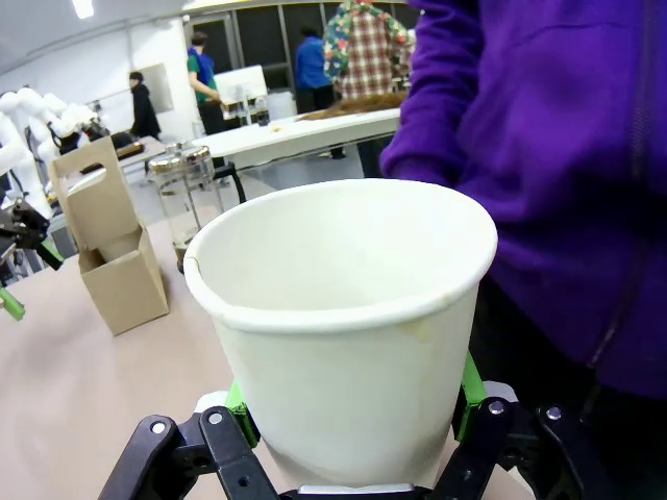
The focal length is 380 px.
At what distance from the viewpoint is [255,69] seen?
4498 millimetres

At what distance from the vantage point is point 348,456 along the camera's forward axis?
91 millimetres

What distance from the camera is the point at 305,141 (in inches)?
59.38

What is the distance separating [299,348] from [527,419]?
0.073m

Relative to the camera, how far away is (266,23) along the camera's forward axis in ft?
17.472

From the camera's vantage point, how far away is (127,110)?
5080 mm

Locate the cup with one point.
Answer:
(349, 314)

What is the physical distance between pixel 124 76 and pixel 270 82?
7.980ft

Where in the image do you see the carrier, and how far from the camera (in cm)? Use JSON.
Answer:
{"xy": [109, 245], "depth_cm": 46.8}

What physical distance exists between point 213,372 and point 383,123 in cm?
149.5

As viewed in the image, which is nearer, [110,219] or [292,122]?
[110,219]

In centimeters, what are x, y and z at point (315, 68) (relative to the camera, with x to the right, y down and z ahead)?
(-21.6, -223.0, 403.8)

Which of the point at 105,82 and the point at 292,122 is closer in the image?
the point at 292,122

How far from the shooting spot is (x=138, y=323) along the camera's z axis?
16.76 inches

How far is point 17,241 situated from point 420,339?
46.8 centimetres

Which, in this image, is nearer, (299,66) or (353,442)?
(353,442)

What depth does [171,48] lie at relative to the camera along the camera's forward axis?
503.8 cm

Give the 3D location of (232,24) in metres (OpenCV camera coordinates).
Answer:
(-1.629, -3.800, 5.161)

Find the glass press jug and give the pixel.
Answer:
[193, 199]

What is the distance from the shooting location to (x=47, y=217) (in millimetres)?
1595
